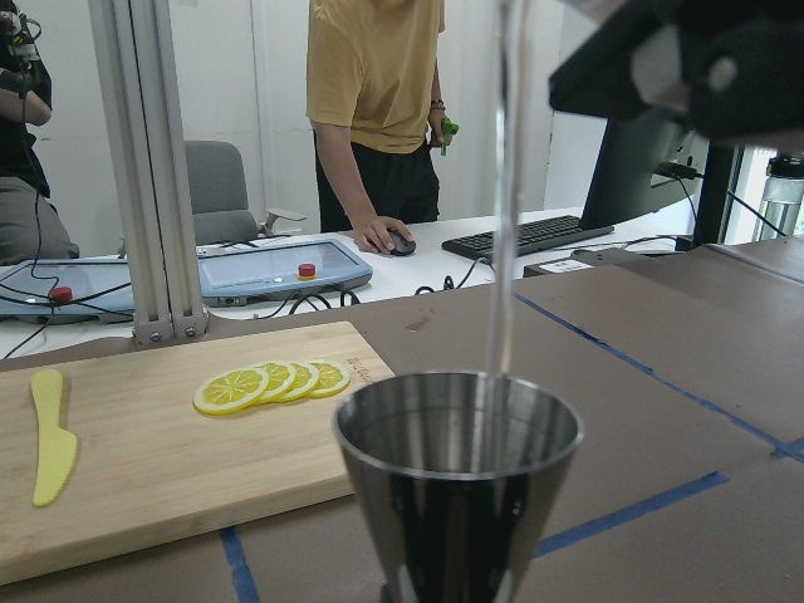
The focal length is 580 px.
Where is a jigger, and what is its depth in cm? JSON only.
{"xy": [456, 457], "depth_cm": 14.4}
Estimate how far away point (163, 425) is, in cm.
42.5
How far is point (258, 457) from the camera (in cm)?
39.1
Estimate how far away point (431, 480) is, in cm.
9.8
